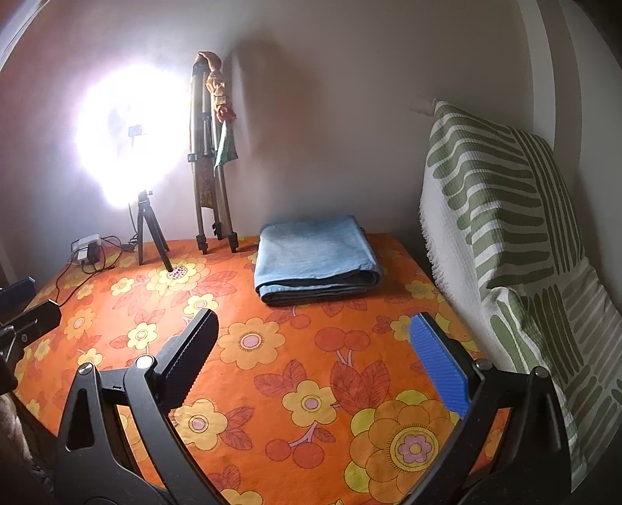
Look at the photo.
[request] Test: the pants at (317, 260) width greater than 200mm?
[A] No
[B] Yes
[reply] B
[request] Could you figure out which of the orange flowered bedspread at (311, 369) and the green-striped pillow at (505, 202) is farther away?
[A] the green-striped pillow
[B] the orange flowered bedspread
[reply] A
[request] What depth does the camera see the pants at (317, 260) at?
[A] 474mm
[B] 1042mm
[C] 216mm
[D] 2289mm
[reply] A
